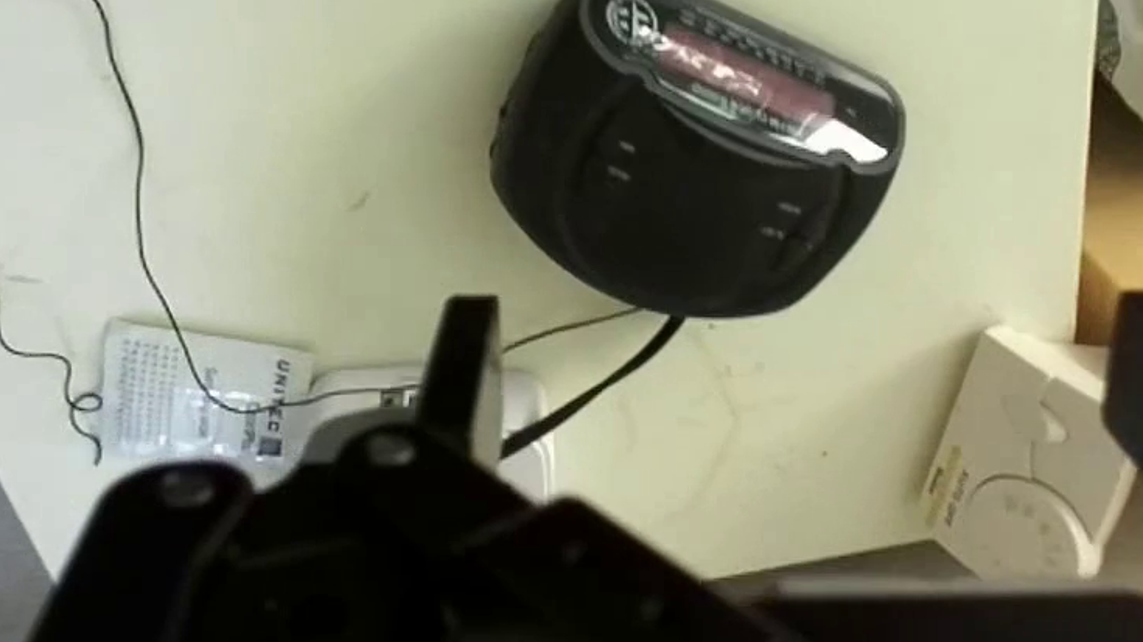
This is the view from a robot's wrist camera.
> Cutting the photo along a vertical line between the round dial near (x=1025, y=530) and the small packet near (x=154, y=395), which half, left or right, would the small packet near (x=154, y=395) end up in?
left
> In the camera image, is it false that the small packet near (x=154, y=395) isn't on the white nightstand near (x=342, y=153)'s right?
no
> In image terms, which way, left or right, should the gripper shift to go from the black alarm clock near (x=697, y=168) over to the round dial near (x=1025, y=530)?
right
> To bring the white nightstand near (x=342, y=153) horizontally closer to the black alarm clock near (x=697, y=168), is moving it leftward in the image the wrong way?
yes
